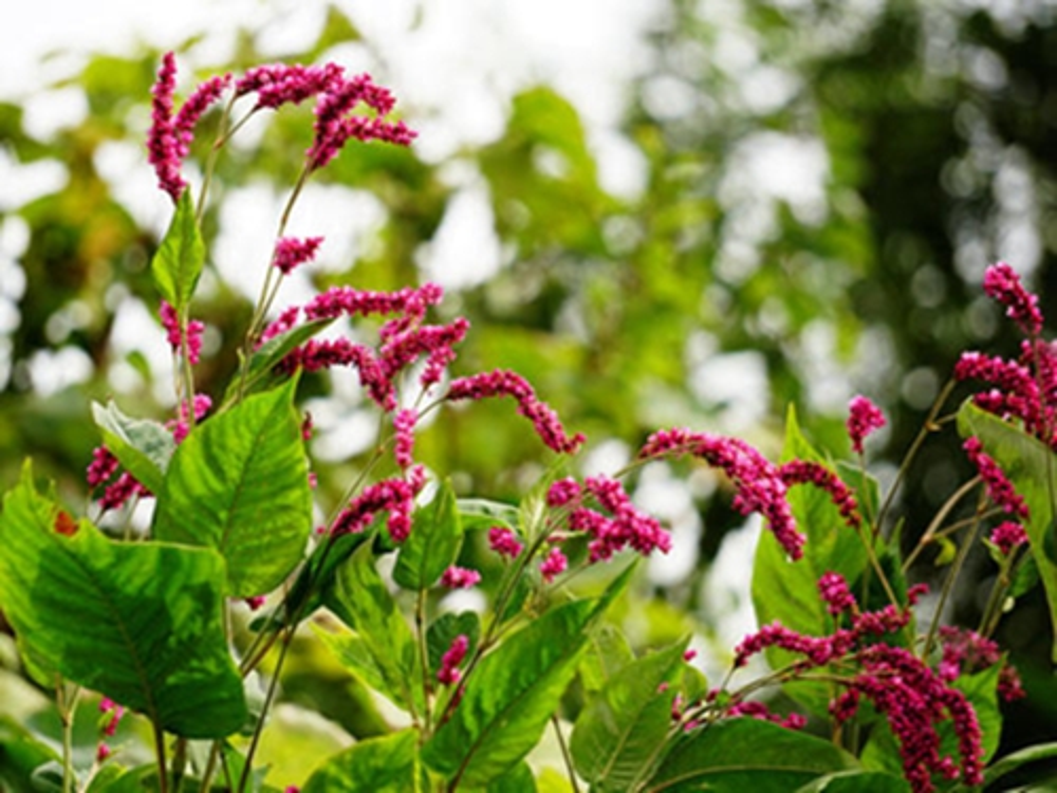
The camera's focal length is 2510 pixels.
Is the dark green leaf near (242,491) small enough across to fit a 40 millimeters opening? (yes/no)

No

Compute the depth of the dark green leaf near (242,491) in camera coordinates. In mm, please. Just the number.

1020

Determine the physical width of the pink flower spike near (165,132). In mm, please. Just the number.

12

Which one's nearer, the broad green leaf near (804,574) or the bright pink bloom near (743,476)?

bright pink bloom

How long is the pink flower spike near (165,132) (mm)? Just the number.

64

